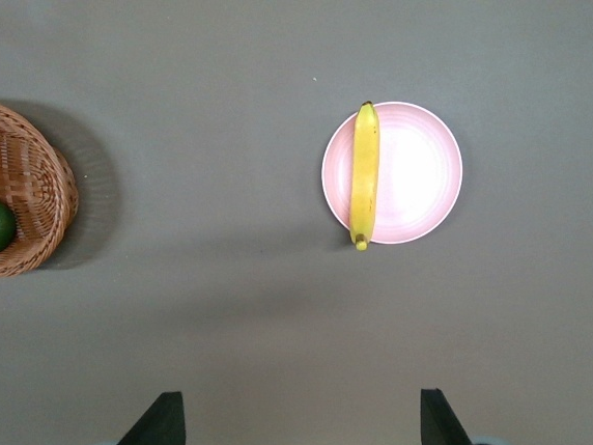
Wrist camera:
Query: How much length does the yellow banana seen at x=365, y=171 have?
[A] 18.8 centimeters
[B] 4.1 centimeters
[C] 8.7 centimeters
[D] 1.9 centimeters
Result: A
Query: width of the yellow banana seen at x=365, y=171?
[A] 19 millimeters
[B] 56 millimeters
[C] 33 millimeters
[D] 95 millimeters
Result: C
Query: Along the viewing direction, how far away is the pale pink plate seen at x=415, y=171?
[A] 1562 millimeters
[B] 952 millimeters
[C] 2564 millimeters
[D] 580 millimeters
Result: D
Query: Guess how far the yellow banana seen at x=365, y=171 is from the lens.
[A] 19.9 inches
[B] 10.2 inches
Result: A
